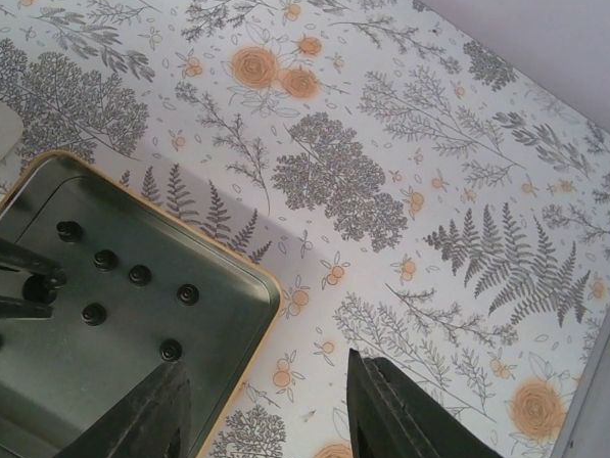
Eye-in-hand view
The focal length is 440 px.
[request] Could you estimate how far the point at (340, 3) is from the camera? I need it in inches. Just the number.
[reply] 16.0
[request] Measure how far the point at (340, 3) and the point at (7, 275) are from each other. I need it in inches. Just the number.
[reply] 14.0
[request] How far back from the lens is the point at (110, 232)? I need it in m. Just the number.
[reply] 0.310
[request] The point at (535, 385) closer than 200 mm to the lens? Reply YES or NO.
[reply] NO
